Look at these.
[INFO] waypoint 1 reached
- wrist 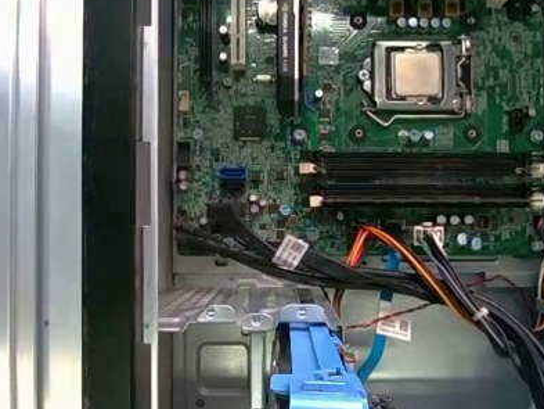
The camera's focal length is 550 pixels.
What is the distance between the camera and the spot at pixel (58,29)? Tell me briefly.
Looks like 38.2 cm.

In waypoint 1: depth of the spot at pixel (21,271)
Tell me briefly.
37.7 cm, roughly.

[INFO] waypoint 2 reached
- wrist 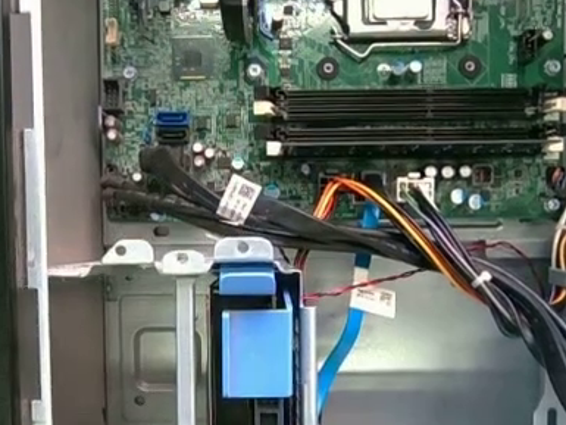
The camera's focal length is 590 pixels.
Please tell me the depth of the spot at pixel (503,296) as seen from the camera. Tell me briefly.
Roughly 25.9 cm.

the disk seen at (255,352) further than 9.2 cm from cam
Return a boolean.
true

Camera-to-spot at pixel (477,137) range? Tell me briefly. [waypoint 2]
31.3 cm from the camera.

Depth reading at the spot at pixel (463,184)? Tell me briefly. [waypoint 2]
I'd say 31.5 cm.

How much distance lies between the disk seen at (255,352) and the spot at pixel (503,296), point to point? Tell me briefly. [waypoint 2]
I get 13.8 cm.

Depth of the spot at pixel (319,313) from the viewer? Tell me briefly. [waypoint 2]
Maybe 32.3 cm.

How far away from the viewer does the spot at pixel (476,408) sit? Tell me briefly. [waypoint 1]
Around 37.0 cm.

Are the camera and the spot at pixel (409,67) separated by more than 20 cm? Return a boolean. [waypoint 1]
true

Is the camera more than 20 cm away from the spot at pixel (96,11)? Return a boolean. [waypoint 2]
true

